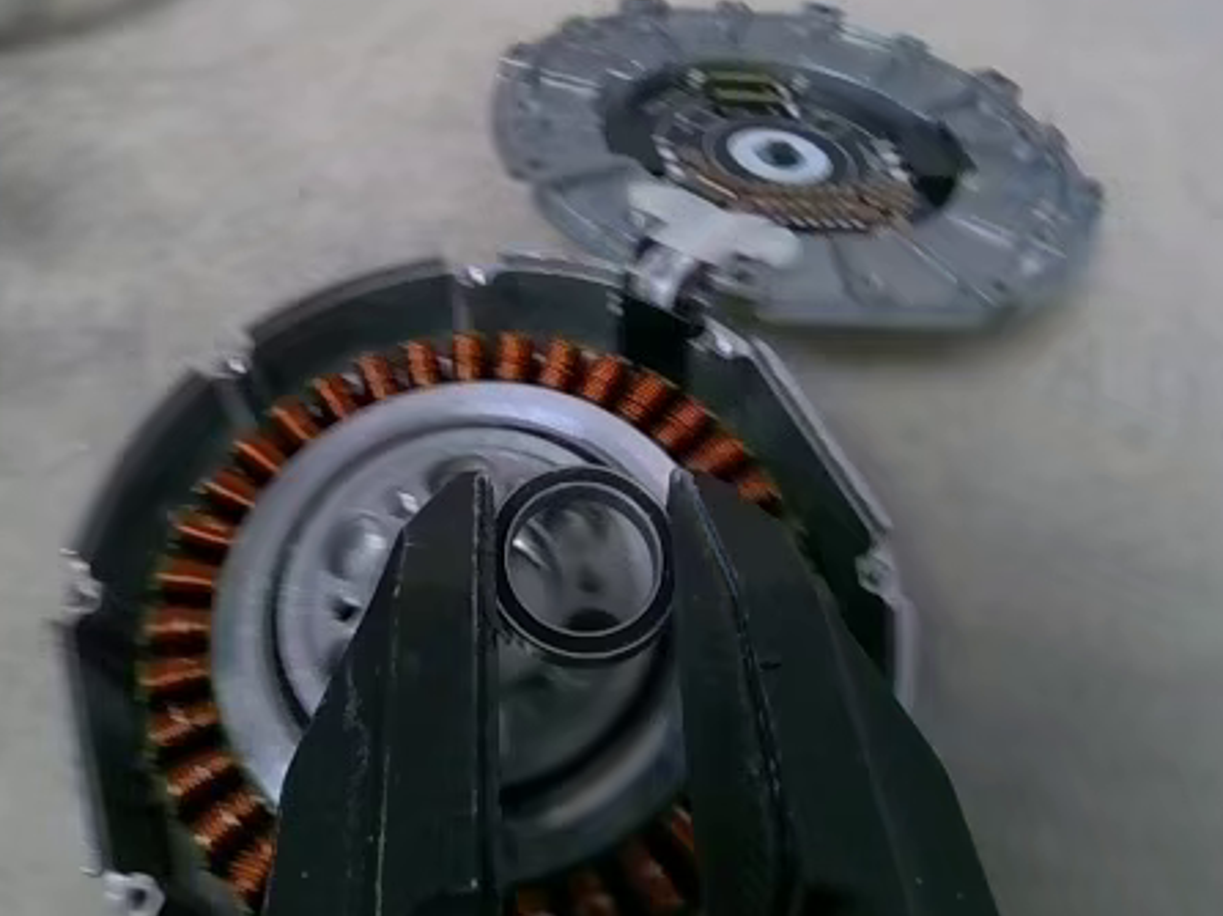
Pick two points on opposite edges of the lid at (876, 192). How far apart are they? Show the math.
Real size ≈ 9.1 cm
Edges: (507, 54), (1084, 271)
Apparent size = √((1084 − 507)² + (271 − 54)²) = 616 px
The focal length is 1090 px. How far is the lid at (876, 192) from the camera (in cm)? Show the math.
Distance from the camera = focal length × real size / apparent size = 1090 × 9.1 / 616 = 16.1 cm
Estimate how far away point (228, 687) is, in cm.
11.2
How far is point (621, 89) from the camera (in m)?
0.172
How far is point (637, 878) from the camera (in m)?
0.099
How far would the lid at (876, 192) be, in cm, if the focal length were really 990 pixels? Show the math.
Distance from the camera = focal length × real size / apparent size = 990 × 9.1 / 616 = 14.6 cm
